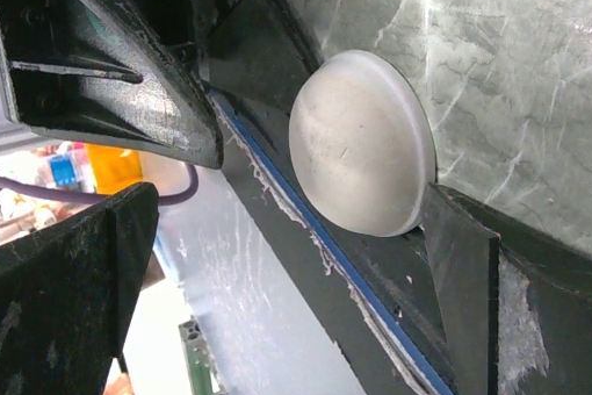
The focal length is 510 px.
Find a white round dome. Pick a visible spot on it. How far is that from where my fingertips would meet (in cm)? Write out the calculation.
Where the fingertips would meet: pixel (290, 199), depth ~ 14.9 cm
White round dome: pixel (363, 162), depth ~ 15.7 cm
Ahead = object depth - fingertip depth = 15.7 - 14.9 = 0.8 cm
Right of the fingertips ~ 2.3 cm
Down from the fingertips ~ -1.1 cm
Total distance = sqrt(ahead**2 + right**2 + down**2) = sqrt(0.8**2 + 2.3**2 + (-1.1)**2) = 2.7 cm
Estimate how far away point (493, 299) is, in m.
0.095
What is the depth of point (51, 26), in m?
0.172
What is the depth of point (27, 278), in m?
0.084
